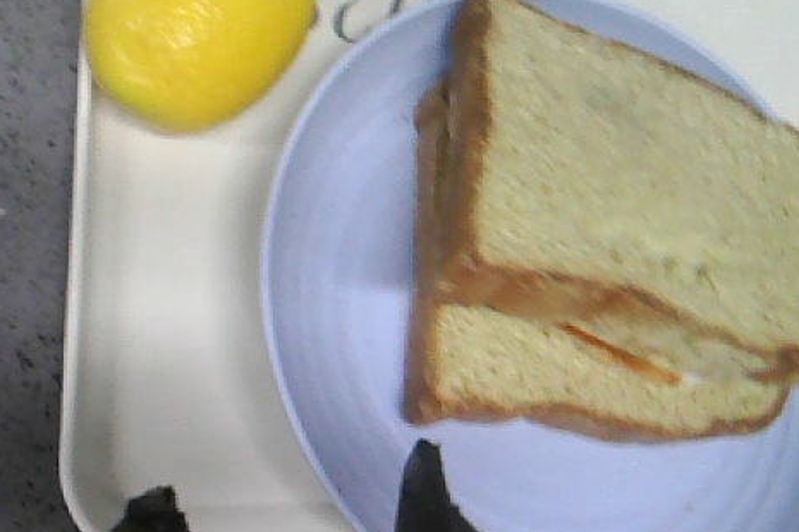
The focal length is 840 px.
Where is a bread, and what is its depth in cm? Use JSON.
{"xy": [626, 205], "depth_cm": 23.3}
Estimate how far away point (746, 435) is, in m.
0.29
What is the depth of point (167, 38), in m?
0.23
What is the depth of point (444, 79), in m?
0.27
